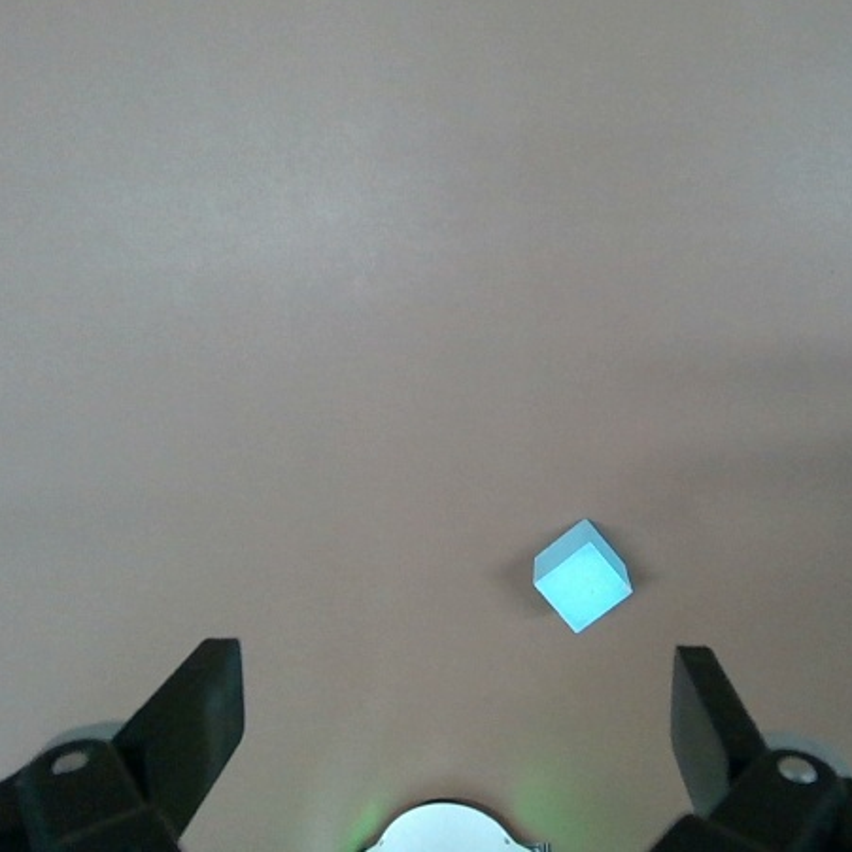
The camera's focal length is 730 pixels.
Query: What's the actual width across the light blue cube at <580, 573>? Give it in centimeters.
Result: Roughly 6.9 cm
